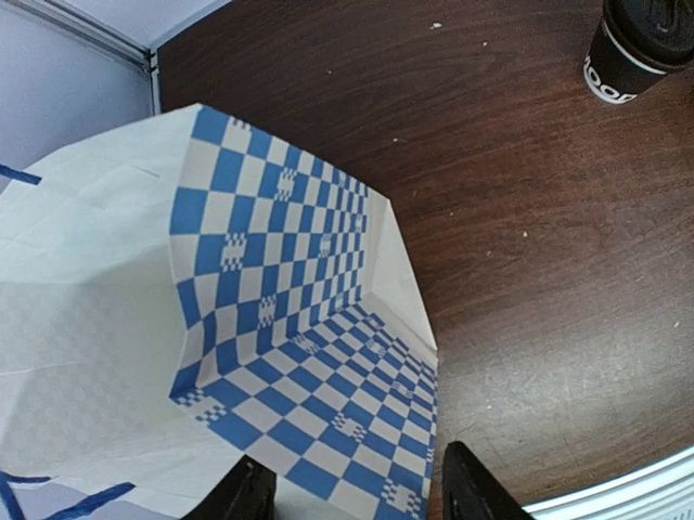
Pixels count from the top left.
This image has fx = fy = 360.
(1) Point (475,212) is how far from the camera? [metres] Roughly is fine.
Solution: approx. 0.32 metres
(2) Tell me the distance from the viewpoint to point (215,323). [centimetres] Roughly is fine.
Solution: approx. 9 centimetres
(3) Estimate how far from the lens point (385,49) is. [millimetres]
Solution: approx. 337 millimetres
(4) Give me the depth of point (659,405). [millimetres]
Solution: approx. 274 millimetres
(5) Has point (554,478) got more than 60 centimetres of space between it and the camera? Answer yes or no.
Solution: no
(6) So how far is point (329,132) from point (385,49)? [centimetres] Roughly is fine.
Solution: approx. 11 centimetres
